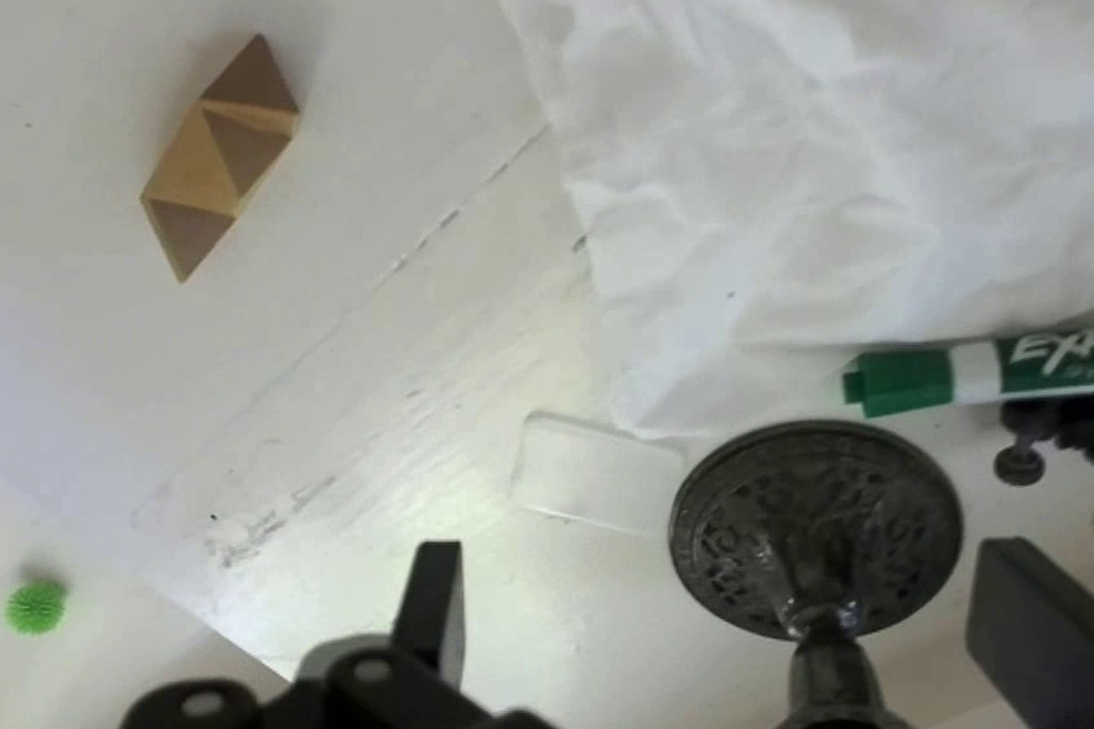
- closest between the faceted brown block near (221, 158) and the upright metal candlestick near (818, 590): The faceted brown block.
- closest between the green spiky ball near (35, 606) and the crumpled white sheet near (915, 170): The crumpled white sheet.
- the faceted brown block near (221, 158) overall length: 58 millimetres.
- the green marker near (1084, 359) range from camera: 251 millimetres.
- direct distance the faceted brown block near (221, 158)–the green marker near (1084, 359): 232 millimetres.
